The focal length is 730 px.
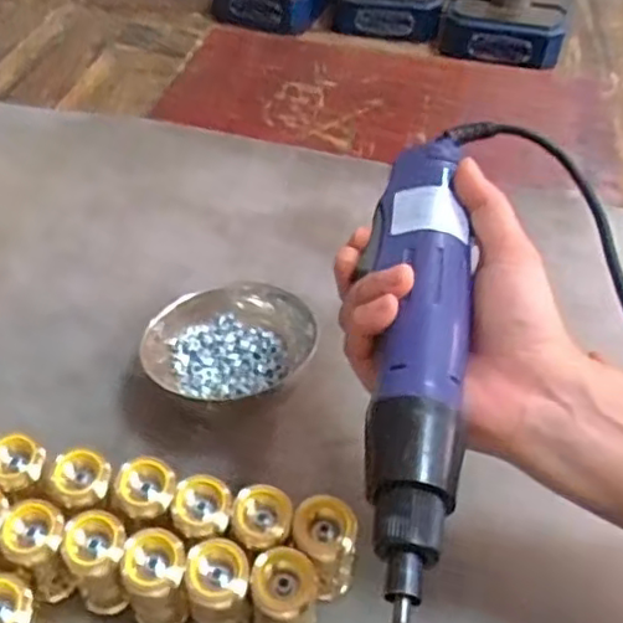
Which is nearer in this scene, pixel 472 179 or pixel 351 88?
pixel 472 179

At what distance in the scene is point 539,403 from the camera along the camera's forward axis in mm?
305

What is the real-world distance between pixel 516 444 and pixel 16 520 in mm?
241

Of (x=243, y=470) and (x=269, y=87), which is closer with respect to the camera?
(x=243, y=470)

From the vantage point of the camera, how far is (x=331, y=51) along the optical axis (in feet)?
2.484

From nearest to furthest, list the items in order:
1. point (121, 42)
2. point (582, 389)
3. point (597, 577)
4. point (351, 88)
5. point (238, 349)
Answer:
1. point (582, 389)
2. point (597, 577)
3. point (238, 349)
4. point (351, 88)
5. point (121, 42)

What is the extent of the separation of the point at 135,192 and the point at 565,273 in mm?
342

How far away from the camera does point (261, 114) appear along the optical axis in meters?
0.689

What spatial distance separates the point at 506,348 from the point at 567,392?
0.095 ft

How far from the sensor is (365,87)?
2.346 feet

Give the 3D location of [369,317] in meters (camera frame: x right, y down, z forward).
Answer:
(0.023, 0.002, 0.309)

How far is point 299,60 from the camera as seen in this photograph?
74.5 cm

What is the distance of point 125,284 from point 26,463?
180mm

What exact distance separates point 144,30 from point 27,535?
2.064 feet

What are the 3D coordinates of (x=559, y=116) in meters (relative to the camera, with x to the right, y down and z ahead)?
(0.229, -0.184, 0.696)

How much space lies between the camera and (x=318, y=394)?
0.480 metres

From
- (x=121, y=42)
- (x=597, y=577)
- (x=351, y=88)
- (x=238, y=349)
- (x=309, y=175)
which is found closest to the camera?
(x=597, y=577)

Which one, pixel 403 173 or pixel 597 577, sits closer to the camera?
pixel 403 173

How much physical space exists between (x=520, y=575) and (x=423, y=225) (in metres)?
0.215

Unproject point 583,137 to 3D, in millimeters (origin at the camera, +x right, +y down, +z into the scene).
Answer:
(244, -159, 676)

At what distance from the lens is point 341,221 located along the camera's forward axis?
1.921 feet

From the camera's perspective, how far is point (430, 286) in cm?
32.0

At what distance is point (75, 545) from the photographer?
0.351m
